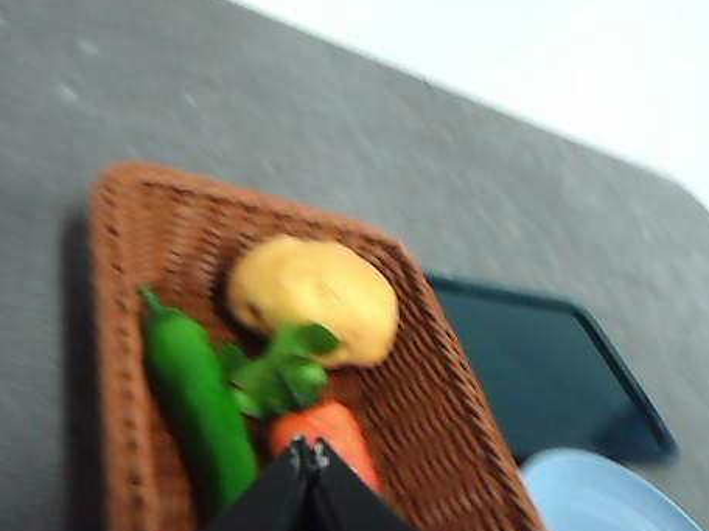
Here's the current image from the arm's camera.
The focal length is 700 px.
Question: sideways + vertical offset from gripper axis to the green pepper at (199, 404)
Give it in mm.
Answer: Left: 46 millimetres, then down: 66 millimetres

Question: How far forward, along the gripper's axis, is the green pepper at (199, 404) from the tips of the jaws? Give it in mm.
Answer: ~150 millimetres

